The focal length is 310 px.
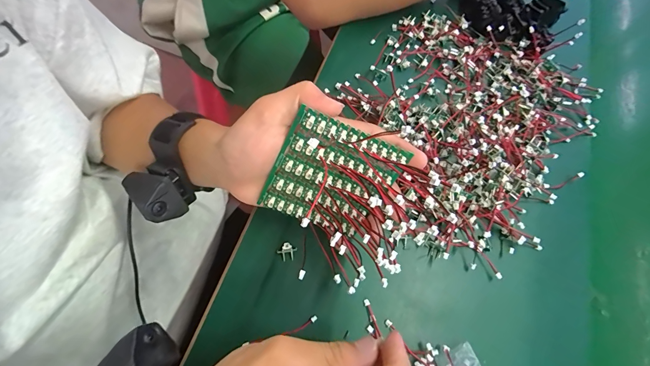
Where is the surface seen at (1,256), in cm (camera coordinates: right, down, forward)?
(-23.5, 5.3, 22.7)

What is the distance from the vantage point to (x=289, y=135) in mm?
206

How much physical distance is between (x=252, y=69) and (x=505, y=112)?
0.420 m

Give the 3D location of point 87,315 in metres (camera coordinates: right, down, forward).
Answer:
(-0.232, 0.129, 0.307)

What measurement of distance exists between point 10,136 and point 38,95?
32 mm

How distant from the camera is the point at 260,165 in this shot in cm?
21.3

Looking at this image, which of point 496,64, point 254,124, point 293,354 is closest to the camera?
point 293,354

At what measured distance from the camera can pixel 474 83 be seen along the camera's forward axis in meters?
0.341

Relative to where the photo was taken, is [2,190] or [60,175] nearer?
[2,190]

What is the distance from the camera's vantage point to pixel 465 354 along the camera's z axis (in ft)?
0.782

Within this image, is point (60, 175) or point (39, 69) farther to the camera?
point (60, 175)

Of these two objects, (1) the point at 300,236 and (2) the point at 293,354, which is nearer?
(2) the point at 293,354

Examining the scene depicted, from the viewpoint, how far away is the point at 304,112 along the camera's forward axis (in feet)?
0.644

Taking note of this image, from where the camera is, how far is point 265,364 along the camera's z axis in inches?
6.10

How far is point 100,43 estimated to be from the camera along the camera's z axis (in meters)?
0.254

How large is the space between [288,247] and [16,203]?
19.8 cm

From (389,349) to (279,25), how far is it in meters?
0.541

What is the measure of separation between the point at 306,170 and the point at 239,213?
28.4 centimetres

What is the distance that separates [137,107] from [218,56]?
28.7 cm

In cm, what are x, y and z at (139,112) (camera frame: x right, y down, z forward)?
(-18.4, -6.9, 30.8)

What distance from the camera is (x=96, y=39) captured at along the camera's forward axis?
25.1 centimetres

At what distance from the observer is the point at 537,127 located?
1.061 feet

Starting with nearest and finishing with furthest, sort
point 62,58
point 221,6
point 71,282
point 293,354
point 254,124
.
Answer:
point 293,354
point 254,124
point 62,58
point 71,282
point 221,6
